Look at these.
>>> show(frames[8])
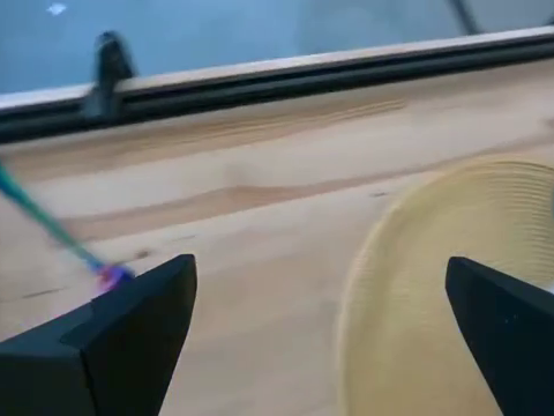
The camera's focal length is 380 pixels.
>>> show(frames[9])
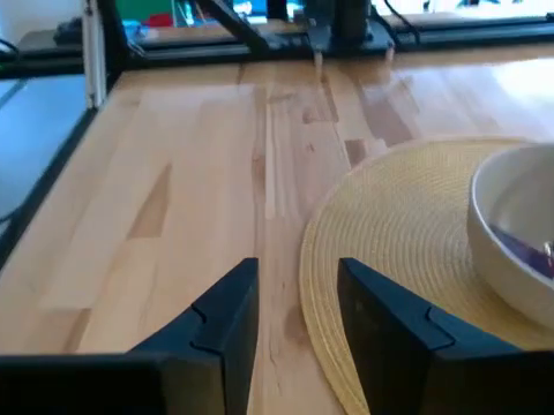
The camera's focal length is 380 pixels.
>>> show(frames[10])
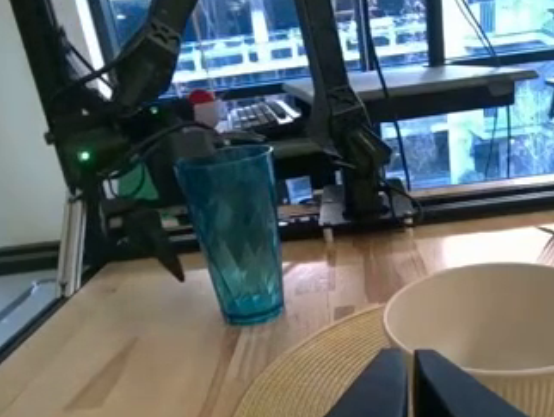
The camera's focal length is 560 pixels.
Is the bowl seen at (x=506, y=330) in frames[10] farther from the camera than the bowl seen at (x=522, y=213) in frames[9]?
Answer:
yes
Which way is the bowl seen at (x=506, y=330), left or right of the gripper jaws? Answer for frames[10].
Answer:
right
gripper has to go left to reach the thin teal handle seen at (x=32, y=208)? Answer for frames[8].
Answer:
yes
